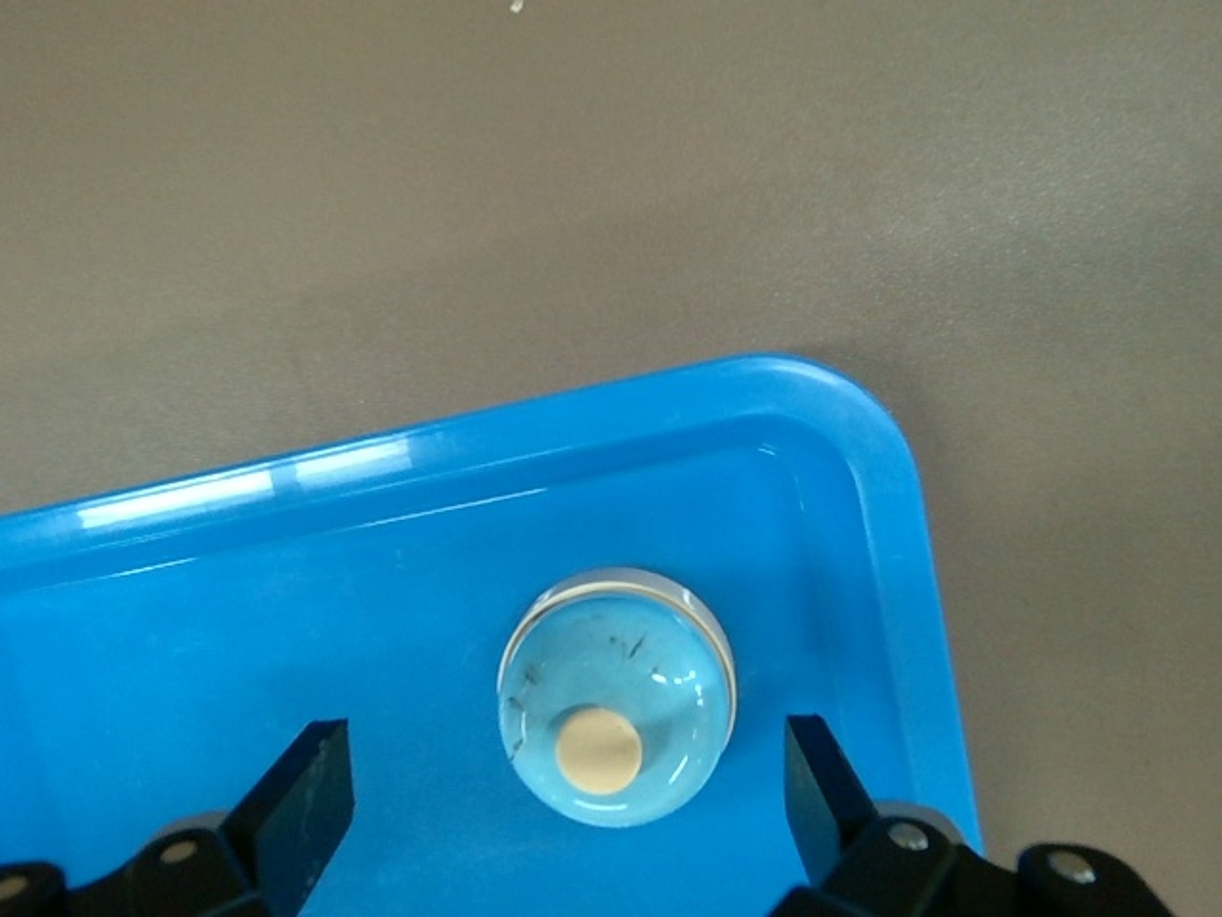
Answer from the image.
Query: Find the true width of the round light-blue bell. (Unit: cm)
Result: about 5.9 centimeters
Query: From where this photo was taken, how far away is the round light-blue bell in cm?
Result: about 16.9 centimeters
